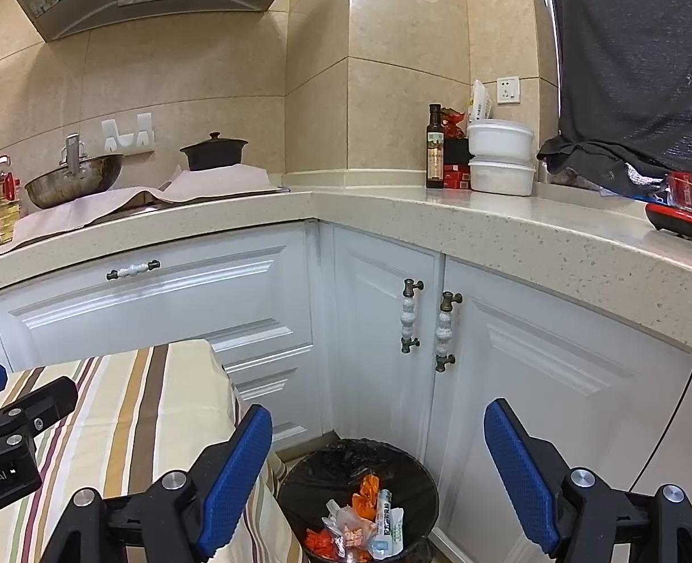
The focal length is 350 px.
The countertop at column 486, row 223 has a depth from the camera of 34.2 cm.
The camera is separated from the striped tablecloth at column 146, row 421 by 34.8 cm.
Between the surface at column 261, row 386 and the round black-lined trash bin at column 418, row 478, the nearer to the camera turns out to be the round black-lined trash bin at column 418, row 478.
The range from the camera to the surface at column 300, row 420 is 91.3 cm.
From the round black-lined trash bin at column 418, row 478 to the striped tablecloth at column 146, row 421 it is 44.7 cm.
Looking at the surface at column 413, row 436 and the surface at column 226, row 72, what sits nearer the lens is the surface at column 413, row 436.
Straight-line distance, the countertop at column 486, row 223 to the surface at column 413, row 436: 42.7 cm.
